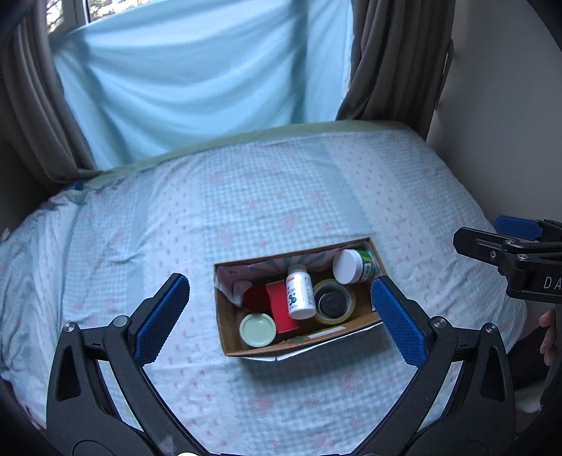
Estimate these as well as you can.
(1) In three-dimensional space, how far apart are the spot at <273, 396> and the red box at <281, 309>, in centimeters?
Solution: 18.8 cm
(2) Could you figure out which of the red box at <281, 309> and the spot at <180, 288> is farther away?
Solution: the red box at <281, 309>
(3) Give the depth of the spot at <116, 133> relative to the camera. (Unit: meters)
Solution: 0.755 m
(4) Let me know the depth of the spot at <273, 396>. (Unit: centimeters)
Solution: 30.9 cm
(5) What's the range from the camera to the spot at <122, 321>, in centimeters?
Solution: 6.5 cm
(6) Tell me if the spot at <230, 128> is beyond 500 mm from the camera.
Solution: yes
